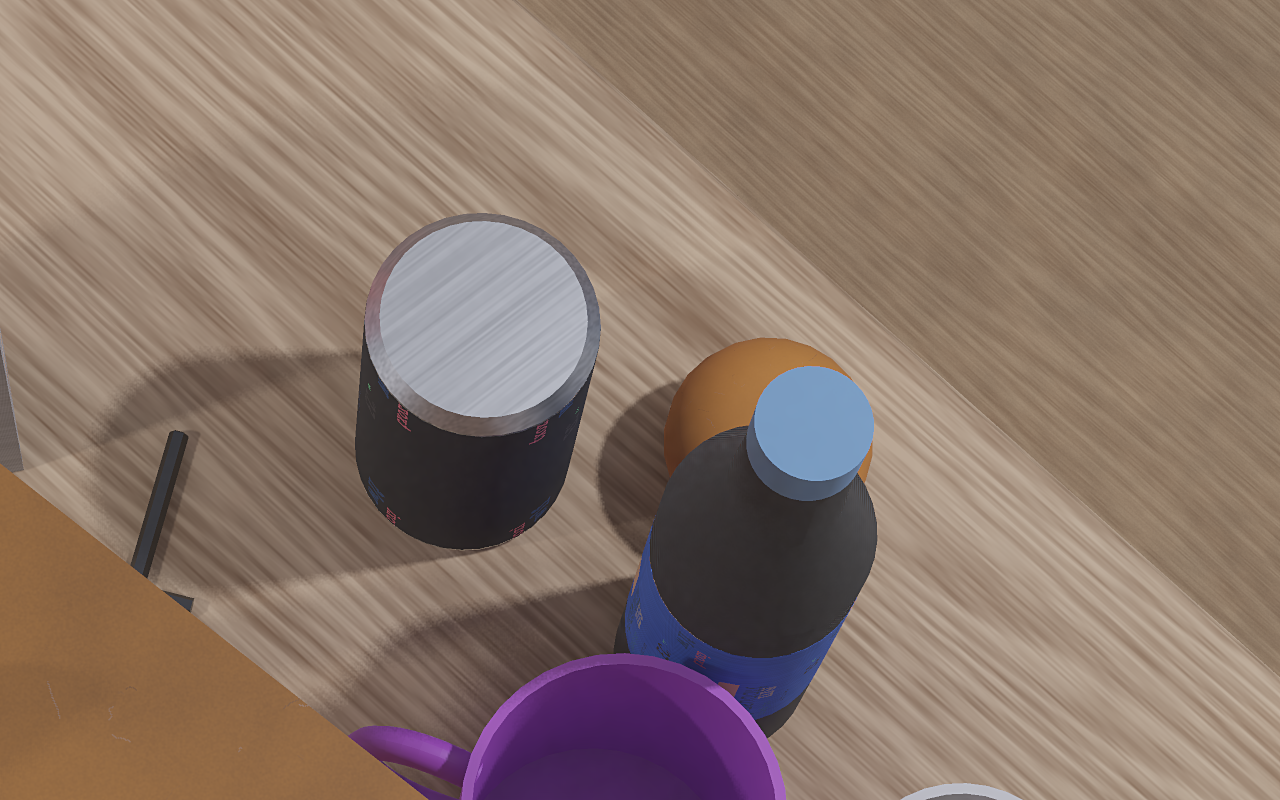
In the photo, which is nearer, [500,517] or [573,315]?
[573,315]

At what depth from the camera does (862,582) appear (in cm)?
104.5

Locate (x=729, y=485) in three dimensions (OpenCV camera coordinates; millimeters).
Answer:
(23, 22, 1005)

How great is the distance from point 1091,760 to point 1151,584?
0.060m

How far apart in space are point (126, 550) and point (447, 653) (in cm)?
10.2

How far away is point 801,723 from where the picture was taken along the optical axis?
1176 mm

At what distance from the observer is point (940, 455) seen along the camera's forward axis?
1.207 m

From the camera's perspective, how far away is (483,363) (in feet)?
3.522

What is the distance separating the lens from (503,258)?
108.4 cm

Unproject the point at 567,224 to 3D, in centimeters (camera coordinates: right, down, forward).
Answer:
(-2.3, -5.5, 122.0)

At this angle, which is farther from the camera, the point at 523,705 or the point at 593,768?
the point at 593,768

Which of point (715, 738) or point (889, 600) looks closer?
point (715, 738)

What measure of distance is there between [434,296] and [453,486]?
66mm

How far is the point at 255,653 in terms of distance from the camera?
116.7cm

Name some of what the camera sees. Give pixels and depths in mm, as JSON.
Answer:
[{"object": "hex key", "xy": [160, 510], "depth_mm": 1172}, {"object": "mug", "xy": [600, 740], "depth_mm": 1153}]

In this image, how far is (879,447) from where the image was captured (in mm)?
1206

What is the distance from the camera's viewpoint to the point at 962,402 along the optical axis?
3.980ft
